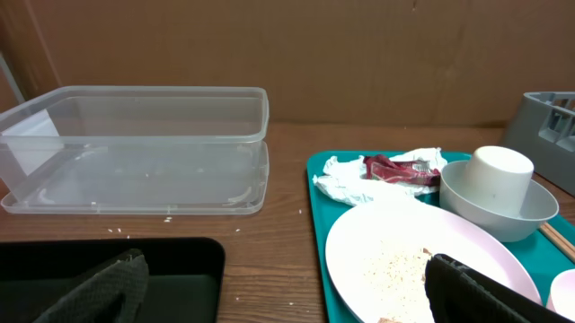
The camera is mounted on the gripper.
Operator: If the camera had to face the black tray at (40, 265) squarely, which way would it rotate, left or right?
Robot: Left
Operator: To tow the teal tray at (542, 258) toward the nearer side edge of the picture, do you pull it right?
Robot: Yes
